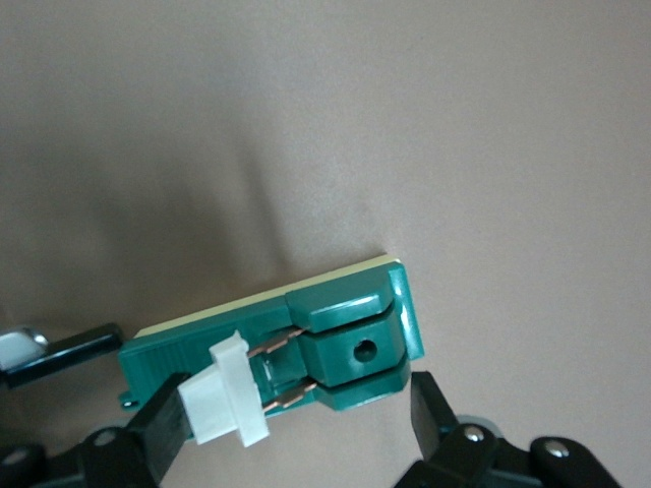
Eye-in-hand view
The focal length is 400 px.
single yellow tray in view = false
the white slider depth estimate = 134 mm
